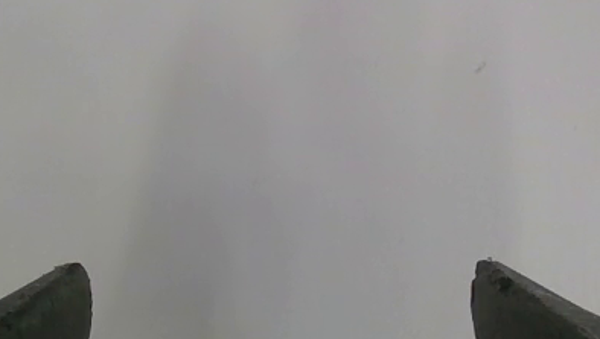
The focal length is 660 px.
What's the depth of the surface at [396, 87] in this frame?
=> 11.5 inches.
What's the depth of the surface at [192, 12] in this frame?
=> 12.3 inches.
What's the depth of the surface at [52, 161] in this frame?
=> 10.4 inches.
What's the depth of the surface at [360, 108] in this frame?
=> 11.2 inches.
